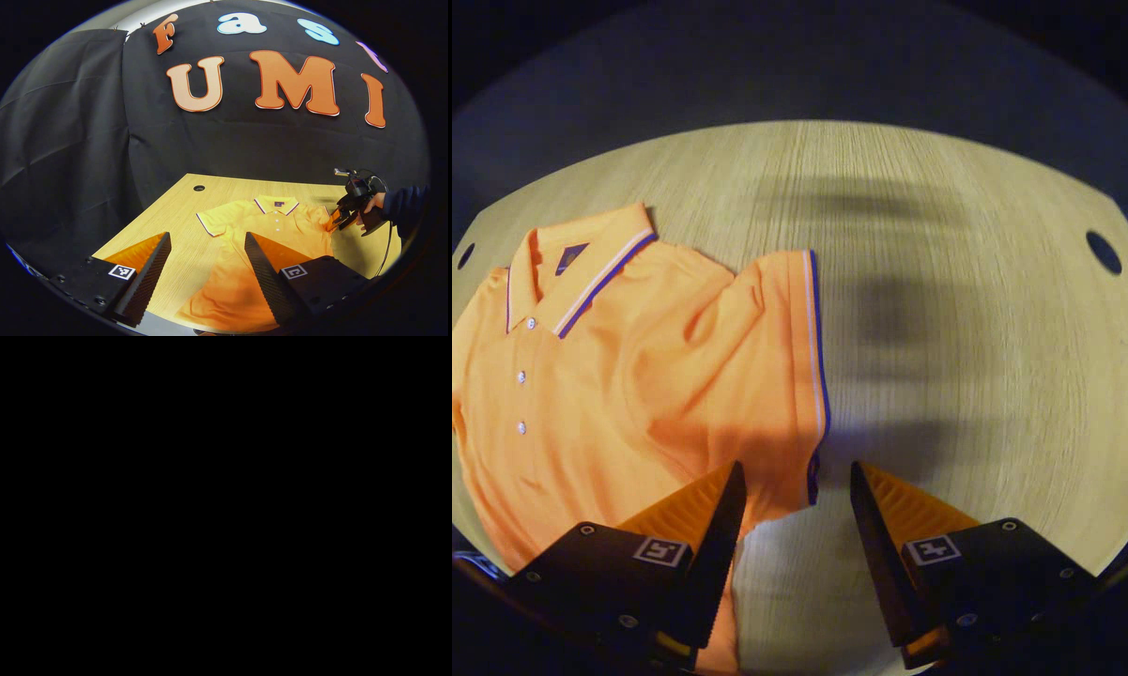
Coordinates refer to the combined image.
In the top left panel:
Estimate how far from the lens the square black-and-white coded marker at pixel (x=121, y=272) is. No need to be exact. Roughly 5 cm.
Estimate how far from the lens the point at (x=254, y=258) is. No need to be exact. Roughly 11 cm.
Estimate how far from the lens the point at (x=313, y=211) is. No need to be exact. Roughly 49 cm.
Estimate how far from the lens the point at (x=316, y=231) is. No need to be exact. Roughly 38 cm.
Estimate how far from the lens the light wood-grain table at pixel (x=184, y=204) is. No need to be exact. Roughly 58 cm.
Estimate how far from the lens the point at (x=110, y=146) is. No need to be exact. Roughly 68 cm.
